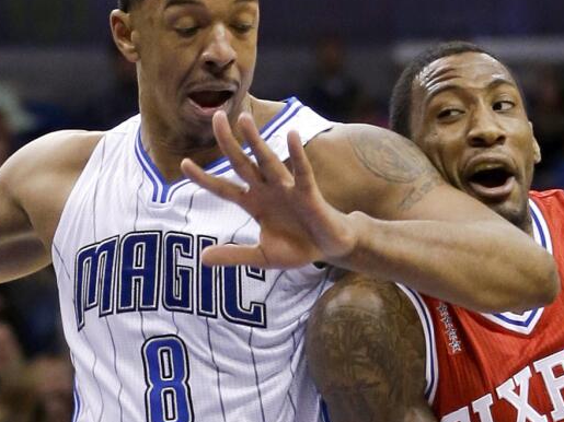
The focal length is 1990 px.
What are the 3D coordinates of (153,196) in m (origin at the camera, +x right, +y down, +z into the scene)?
(-0.26, -0.03, 4.13)

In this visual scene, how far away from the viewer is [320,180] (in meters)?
4.00

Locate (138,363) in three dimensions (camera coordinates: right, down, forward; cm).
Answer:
(-29, 31, 400)

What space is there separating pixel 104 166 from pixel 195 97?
1.13 ft

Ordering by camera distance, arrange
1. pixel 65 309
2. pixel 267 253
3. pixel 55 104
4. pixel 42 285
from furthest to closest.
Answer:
pixel 55 104 → pixel 42 285 → pixel 65 309 → pixel 267 253

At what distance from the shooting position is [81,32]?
1466 centimetres

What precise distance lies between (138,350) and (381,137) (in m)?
0.65

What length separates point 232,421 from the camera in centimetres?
392

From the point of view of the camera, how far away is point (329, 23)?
15.2 m

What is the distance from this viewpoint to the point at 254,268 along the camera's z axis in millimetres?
3915

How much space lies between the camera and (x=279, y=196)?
351 centimetres

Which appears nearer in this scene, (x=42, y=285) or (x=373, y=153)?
(x=373, y=153)

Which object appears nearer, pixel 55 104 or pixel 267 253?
pixel 267 253

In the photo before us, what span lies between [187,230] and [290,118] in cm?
33

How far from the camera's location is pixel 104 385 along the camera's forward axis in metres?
4.06

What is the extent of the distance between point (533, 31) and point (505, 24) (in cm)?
24

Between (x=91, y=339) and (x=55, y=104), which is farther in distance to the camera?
(x=55, y=104)

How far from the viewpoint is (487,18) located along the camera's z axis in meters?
15.1

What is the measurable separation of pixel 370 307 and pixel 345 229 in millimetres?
465

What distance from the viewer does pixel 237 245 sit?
375 centimetres

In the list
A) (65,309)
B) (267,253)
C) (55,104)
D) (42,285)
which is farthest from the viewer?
(55,104)

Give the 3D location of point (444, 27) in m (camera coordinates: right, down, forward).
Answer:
(1.22, -1.38, 15.05)

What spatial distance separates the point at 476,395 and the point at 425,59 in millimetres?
845
